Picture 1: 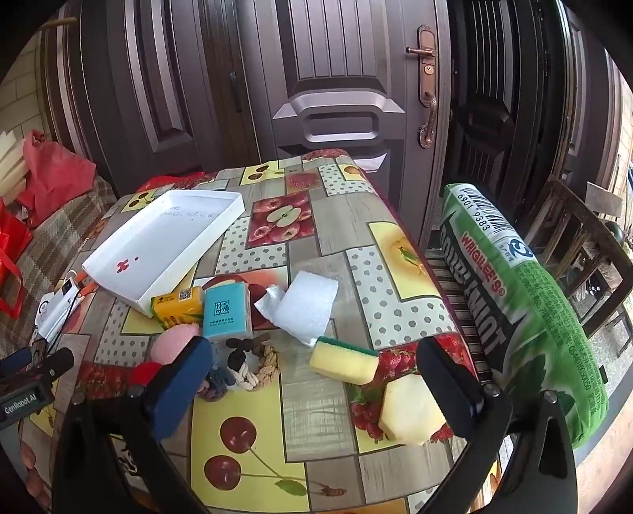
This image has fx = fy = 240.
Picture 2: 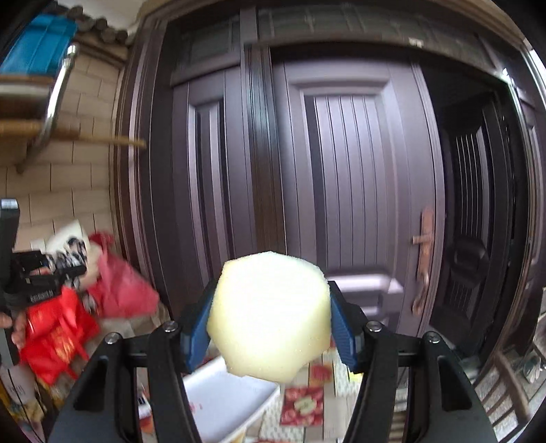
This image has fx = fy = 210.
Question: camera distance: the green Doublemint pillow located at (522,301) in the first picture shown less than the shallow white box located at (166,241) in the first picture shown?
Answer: Yes

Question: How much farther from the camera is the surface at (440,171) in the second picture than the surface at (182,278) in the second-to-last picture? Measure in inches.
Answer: 16

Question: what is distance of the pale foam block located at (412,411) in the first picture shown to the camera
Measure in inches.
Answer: 7

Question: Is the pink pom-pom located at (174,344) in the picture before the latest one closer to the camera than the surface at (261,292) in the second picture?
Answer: No

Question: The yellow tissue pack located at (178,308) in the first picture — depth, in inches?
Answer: 10

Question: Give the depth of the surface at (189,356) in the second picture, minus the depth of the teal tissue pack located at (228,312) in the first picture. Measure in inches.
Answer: -7

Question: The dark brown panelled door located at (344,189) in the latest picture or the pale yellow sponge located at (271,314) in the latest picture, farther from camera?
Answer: dark brown panelled door

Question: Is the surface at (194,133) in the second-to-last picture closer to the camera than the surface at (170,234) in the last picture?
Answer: Yes

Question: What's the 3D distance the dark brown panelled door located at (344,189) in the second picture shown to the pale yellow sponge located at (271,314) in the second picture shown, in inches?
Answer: 34

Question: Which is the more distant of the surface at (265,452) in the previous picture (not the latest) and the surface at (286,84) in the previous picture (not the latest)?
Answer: surface at (286,84) in the previous picture (not the latest)

